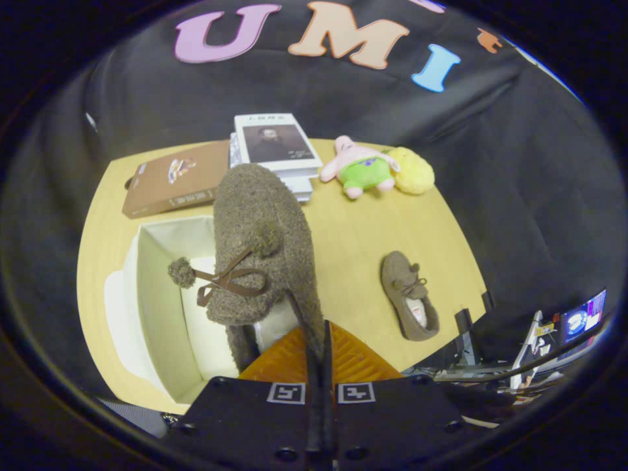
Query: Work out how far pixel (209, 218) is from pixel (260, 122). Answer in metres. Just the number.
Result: 0.410
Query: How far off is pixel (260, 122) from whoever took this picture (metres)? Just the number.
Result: 0.498
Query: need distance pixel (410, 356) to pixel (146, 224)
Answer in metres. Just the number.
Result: 0.549
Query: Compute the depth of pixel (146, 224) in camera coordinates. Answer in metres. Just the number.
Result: 0.226
